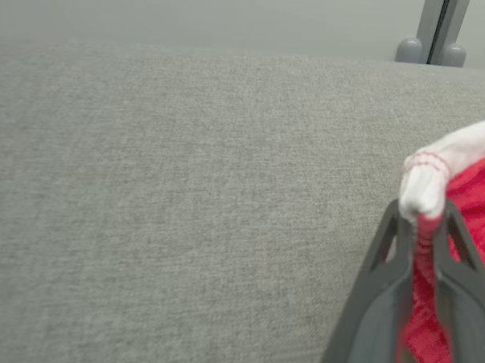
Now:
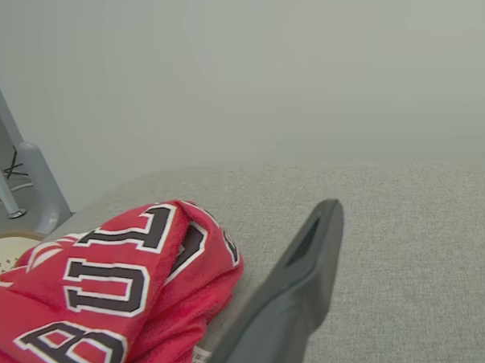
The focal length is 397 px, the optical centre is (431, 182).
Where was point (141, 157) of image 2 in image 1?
out of view
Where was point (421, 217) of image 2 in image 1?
[231, 178]
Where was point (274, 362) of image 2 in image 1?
on the gripper
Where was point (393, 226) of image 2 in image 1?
[162, 205]
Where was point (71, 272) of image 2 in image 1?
out of view
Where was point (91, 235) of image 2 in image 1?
out of view
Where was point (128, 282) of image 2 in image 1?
out of view
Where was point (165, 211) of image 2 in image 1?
out of view
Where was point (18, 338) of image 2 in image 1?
out of view
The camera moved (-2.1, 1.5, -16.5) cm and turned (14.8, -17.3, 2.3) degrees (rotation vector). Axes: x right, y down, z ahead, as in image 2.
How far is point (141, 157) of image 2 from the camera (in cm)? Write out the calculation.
Same point in image 1: out of view, so can't triangulate
Depth by eye ≈ 76.8 cm
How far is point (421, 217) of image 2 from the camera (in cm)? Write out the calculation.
Same point in image 1: (231, 178)
Lens distortion: small
Without the rotation = (231, 178) rotated by (-14.8, 17.3, -2.3) degrees = (364, 284)
Parallax in y = 284 - 217 = 67 px
Pixels from centre = 284 - 182 = 102 px
Depth = (focal length * move down - pixels from centre * move ahead) / parallax = (397 * 1.5 - 102 * (-16.5)) / 67 = (595.5 - (-1683)) / 67 = 2278.5 / 67 = 34.0 cm
